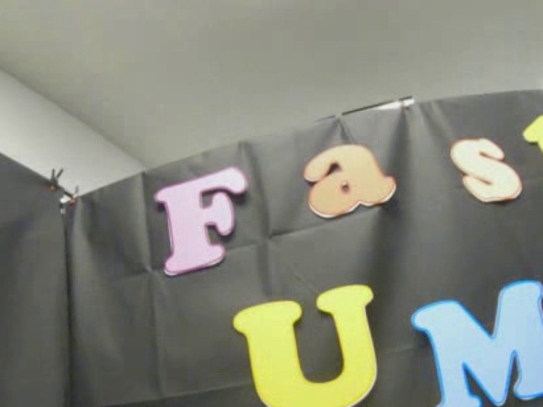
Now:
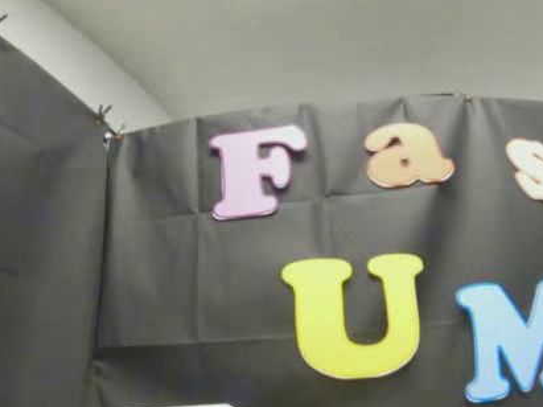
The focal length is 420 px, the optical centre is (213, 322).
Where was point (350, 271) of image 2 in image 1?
[300, 311]
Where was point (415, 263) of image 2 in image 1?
[364, 293]
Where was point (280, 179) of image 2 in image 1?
[224, 225]
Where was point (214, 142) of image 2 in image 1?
[159, 196]
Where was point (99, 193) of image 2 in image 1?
[60, 261]
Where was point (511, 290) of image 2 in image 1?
[471, 303]
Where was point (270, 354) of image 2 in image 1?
[232, 402]
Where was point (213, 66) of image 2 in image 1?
[167, 108]
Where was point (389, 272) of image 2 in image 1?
[338, 306]
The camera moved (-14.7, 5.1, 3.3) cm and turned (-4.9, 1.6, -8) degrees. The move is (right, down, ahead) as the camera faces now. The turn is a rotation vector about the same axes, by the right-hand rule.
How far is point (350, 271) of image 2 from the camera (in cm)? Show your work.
Same point in image 1: (300, 311)
Lens distortion: too large to triangulate
Depth ≈ 101.2 cm
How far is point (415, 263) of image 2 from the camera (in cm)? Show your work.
Same point in image 1: (364, 293)
Lens distortion: too large to triangulate
Depth ≈ 95.5 cm
